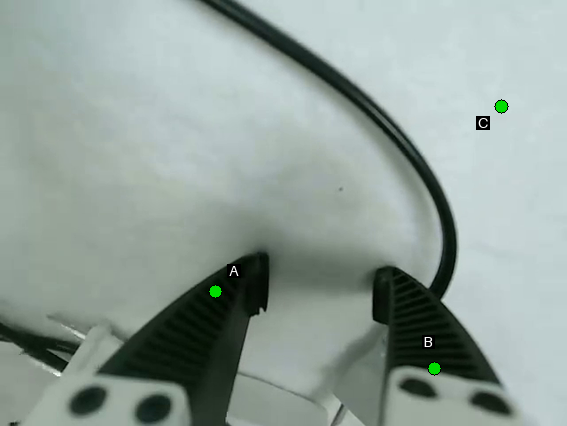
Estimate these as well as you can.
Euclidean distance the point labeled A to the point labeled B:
5.7 cm.
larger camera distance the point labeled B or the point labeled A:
The point labeled A.
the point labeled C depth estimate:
11.7 cm.
